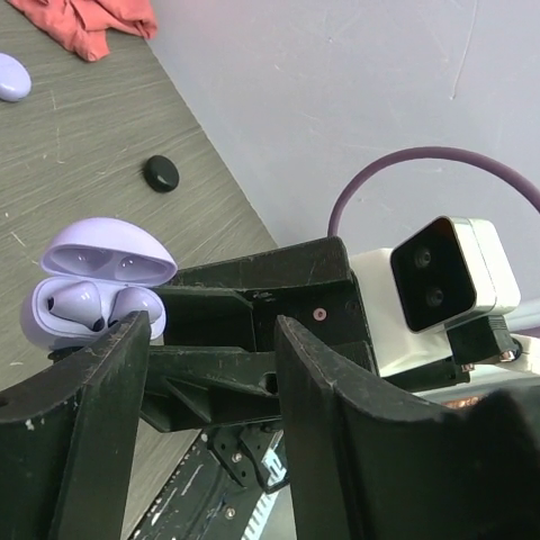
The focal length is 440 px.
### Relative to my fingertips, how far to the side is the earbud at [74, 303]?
Left: 0.041 m

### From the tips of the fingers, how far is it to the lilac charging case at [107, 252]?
0.041 m

